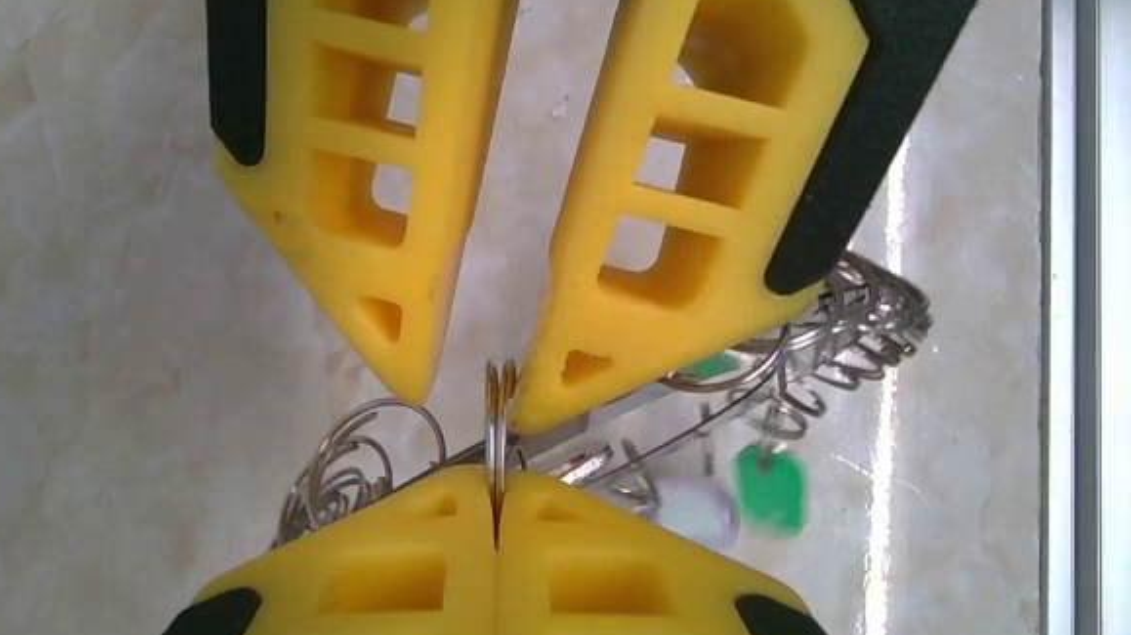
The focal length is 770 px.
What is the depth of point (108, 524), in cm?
32.2
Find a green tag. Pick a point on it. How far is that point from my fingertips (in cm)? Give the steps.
Where the fingertips would meet: at (499, 513), depth: about 9.4 cm
Green tag: at (768, 475), depth: about 29.8 cm
Forward = object depth - fingertip depth = 29.8 - 9.4 = 20.4 cm
Right of the fingertips: about 10.7 cm
Down from the fingertips: about 6.0 cm
Distance = sqrt(forward^2 + right^2 + down^2) = sqrt(20.4^2 + 10.7^2 + 6.0^2) = 23.8 cm
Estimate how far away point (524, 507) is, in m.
0.081
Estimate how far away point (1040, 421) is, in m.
0.291
